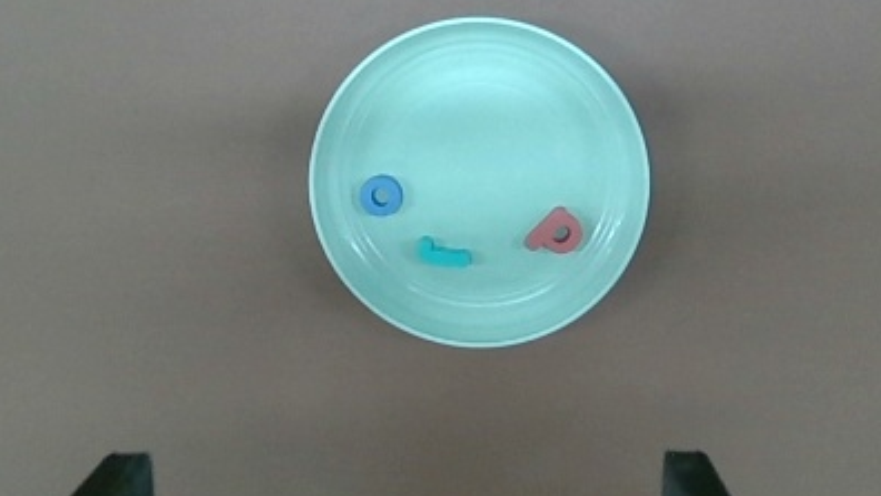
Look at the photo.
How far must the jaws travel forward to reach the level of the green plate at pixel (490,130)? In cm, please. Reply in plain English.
Close to 35.7cm.

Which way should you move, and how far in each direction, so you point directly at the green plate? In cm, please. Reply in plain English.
Shift it 2.5cm right and 4.0cm up.

